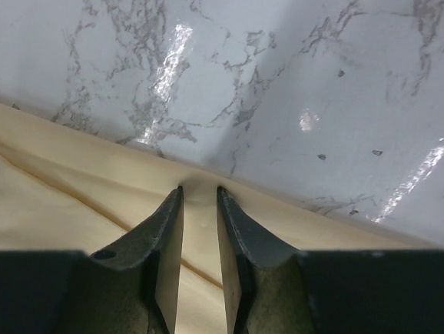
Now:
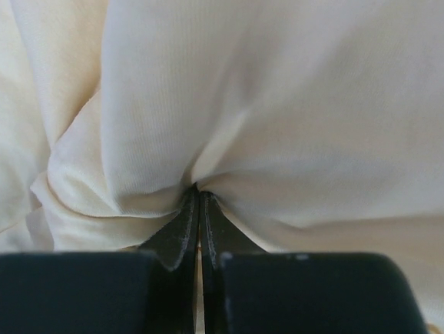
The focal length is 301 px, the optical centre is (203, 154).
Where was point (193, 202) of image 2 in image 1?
on the gripper
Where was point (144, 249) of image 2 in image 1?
on the gripper
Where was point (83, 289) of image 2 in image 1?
on the gripper
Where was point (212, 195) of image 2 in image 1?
on the gripper
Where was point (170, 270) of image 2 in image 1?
on the gripper
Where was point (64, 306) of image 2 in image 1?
on the gripper
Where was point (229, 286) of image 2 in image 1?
on the gripper
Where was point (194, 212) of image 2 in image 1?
on the gripper
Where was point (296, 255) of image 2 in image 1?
on the gripper
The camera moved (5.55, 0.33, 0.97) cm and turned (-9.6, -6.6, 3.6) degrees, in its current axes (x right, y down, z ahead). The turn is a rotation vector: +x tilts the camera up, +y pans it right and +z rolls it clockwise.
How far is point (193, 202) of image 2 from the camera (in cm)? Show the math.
Same point in image 1: it moves with the camera, so can't triangulate
Depth by eye ≈ 12.6 cm
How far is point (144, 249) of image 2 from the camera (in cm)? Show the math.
Same point in image 1: it moves with the camera, so can't triangulate
Depth by eye ≈ 8.1 cm
